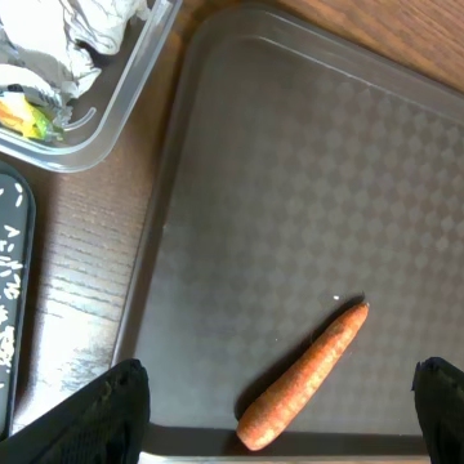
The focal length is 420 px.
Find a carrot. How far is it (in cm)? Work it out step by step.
Position in the image: (273, 410)
Endpoints: (295, 364), (319, 387)
Span in the image = sqrt((319 - 295)^2 + (387 - 364)^2) = 33 px
Physical span ≈ 2.3 cm
Depth = focal length * physical span / span in the image = 420 * 2.3 / 33 = 29.3 cm
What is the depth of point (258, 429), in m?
0.284
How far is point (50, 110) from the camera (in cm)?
20.5
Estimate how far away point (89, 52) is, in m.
0.227
